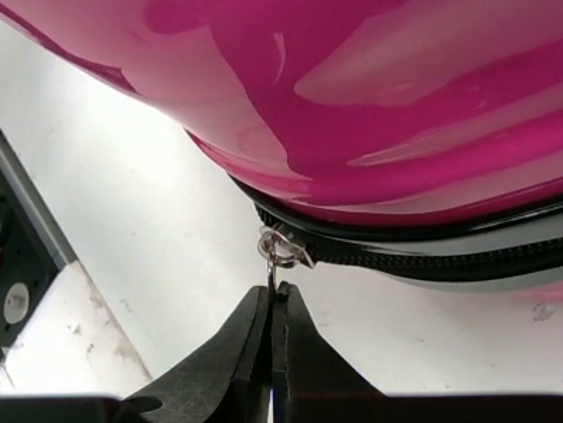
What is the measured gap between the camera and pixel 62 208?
1.332ft

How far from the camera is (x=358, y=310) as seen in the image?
244mm

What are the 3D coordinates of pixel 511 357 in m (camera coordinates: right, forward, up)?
(0.085, 0.202, -0.054)

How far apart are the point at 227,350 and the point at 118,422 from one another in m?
0.066

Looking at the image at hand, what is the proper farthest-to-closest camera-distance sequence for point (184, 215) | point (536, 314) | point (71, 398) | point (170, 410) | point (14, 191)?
point (14, 191)
point (184, 215)
point (536, 314)
point (170, 410)
point (71, 398)

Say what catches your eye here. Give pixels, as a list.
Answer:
- black zipper [519,253]
- pink shell [436,36]

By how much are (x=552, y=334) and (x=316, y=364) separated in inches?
5.52

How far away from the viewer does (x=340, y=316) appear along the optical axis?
249mm

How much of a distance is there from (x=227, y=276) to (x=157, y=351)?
0.201 ft

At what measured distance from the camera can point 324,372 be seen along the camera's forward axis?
0.087 metres

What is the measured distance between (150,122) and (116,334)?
13.7 cm

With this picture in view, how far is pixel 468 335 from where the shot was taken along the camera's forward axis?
0.700ft

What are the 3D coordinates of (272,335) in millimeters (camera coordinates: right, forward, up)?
(-2, 107, -24)

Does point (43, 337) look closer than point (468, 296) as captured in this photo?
No

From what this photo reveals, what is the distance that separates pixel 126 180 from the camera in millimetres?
369

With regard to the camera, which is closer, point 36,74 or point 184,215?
point 184,215

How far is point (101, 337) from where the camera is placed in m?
0.343

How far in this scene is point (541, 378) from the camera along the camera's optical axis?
0.194m
